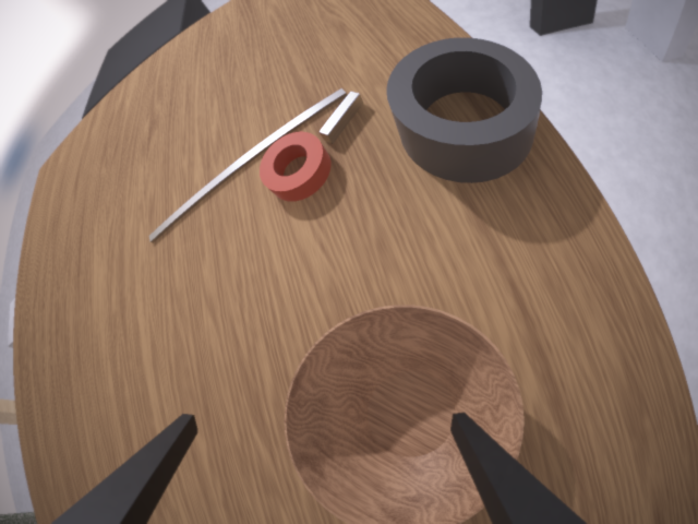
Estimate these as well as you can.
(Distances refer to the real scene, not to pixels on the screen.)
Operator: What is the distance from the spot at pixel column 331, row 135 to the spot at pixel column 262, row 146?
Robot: 7 centimetres
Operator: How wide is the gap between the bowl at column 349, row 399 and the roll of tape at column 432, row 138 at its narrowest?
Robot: 10 centimetres
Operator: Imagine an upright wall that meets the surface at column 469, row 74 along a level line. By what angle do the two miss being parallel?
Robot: 0 degrees
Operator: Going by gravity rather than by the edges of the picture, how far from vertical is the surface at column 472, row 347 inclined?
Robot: 31 degrees
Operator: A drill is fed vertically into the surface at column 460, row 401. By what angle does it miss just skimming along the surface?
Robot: 45 degrees
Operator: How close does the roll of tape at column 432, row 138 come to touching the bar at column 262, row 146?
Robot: 6 centimetres
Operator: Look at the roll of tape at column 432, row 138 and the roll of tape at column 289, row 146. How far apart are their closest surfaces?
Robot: 6 centimetres
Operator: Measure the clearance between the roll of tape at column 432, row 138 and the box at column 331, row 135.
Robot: 4 centimetres
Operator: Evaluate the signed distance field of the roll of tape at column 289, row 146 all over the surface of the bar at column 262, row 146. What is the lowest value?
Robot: 2 centimetres
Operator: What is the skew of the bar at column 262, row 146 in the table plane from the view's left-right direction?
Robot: 29 degrees
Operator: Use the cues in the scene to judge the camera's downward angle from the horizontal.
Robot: 65 degrees
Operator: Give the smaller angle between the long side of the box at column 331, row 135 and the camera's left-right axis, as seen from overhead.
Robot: 55 degrees
